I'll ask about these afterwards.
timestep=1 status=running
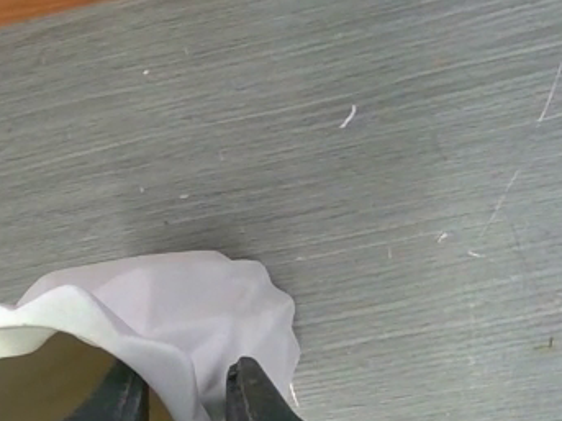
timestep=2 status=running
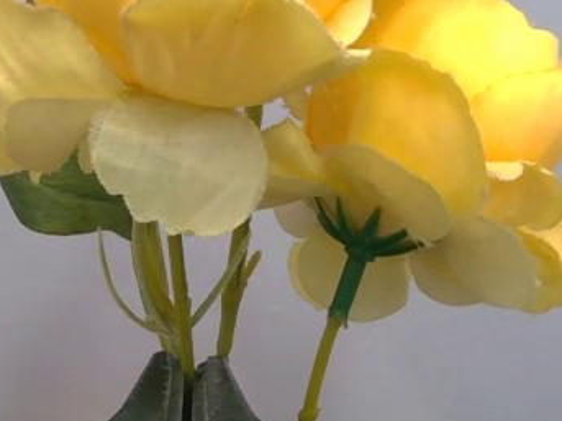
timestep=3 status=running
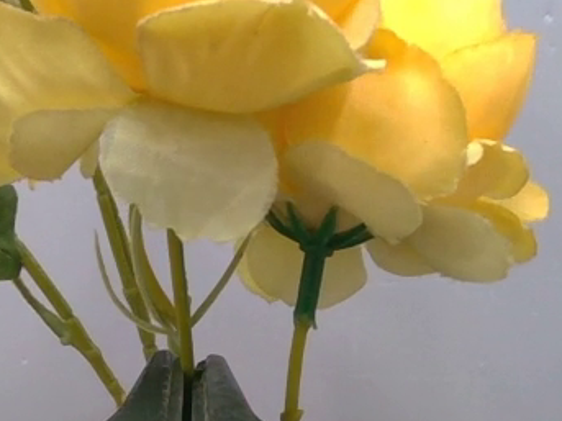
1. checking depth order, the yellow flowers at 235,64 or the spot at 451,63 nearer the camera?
yellow flowers at 235,64
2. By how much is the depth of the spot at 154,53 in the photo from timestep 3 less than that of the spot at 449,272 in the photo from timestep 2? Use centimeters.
4
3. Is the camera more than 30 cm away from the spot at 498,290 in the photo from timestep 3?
yes
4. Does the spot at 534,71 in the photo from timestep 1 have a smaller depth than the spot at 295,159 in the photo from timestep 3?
no
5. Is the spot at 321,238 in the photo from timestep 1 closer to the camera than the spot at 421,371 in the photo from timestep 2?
yes
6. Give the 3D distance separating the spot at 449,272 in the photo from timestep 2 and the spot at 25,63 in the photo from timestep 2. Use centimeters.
7
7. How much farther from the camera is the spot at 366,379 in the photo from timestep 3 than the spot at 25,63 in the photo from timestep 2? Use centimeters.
54
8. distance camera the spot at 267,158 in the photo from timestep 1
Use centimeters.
35
